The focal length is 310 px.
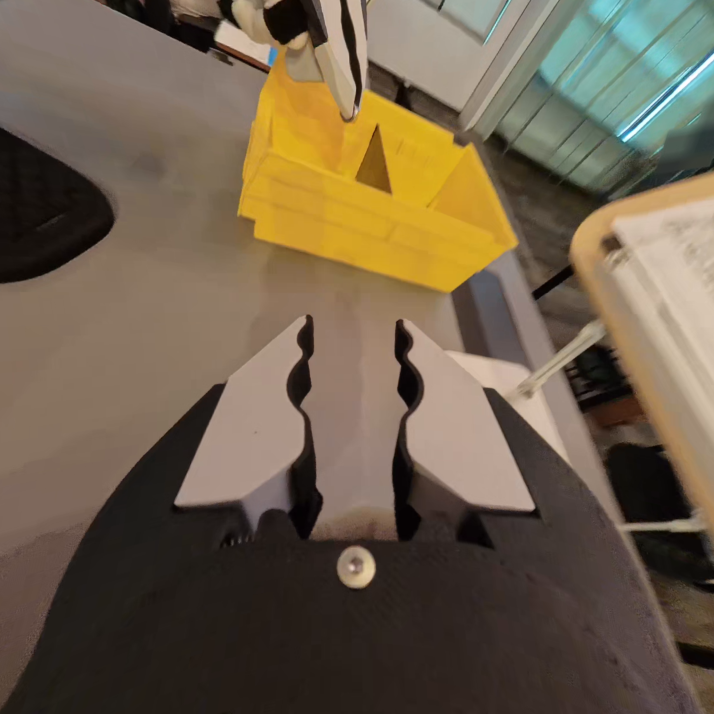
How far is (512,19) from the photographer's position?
3.751 meters

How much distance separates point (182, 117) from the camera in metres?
0.378

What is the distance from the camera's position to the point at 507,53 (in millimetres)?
3869

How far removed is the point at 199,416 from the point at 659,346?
25.4cm

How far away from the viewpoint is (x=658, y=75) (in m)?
4.209

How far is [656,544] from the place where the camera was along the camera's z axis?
1130 mm

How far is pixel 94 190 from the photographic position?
0.264 metres

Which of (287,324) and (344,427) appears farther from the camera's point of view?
(287,324)

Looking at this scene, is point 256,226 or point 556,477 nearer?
point 556,477

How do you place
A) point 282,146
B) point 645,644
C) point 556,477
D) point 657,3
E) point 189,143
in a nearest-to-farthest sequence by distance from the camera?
point 645,644, point 556,477, point 189,143, point 282,146, point 657,3

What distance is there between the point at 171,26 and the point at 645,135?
6505 mm

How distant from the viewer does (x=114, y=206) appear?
282 millimetres

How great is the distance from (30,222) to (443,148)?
1.552ft

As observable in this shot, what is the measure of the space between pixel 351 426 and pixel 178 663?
0.238 meters

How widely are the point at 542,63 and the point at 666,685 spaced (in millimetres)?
5926

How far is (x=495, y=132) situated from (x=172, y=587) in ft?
19.803

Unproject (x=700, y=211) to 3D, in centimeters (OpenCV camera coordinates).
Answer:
(26.4, -11.2, 24.0)

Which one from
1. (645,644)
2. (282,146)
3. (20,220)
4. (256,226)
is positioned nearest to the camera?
(645,644)

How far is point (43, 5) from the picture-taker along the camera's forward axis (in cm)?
36.9

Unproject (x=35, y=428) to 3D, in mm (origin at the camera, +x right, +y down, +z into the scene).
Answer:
(-194, 43, 188)

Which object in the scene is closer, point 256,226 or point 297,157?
point 256,226

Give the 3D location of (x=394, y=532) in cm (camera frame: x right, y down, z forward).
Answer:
(2.9, 13.8, 24.9)

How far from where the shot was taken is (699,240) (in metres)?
0.230
